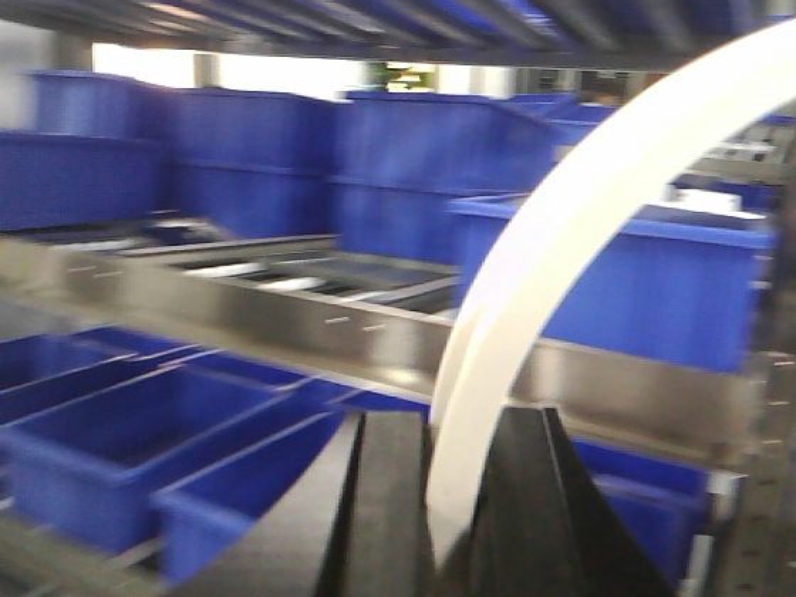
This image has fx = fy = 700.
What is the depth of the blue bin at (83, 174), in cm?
140.0
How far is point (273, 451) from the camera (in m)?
1.41
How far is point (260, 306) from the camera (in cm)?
93.8
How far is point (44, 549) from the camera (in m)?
1.27
